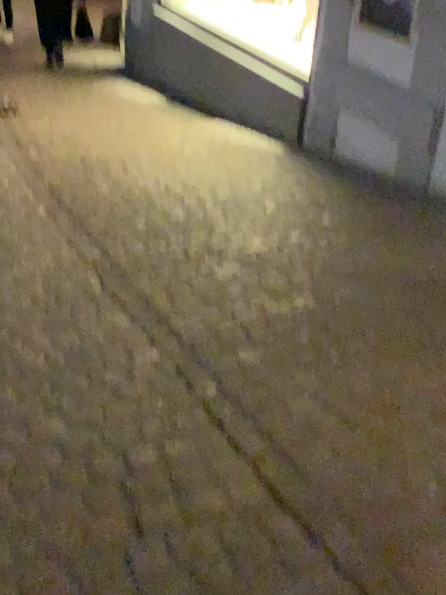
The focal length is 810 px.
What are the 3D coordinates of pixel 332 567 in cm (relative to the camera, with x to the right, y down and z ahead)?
(24, 58, 183)

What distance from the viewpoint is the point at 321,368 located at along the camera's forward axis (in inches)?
101

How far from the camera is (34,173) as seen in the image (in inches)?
155

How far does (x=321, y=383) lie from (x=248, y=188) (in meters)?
1.47

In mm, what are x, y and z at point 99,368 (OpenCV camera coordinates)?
(-381, 217, 2511)

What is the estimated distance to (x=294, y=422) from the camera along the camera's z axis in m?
2.30

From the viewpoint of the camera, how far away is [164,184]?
3819mm

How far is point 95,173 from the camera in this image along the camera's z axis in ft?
13.0

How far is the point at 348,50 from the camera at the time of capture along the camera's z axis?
14.6 ft

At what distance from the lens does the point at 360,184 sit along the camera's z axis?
3.91m

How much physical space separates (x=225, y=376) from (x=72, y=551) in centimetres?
87

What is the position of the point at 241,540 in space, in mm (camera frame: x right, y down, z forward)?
(39, 537, 1861)

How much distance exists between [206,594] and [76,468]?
492 millimetres

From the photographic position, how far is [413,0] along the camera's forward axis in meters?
3.83

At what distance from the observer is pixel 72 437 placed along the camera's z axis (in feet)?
7.07

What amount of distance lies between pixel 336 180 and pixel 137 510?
241 centimetres

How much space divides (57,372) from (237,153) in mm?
2118
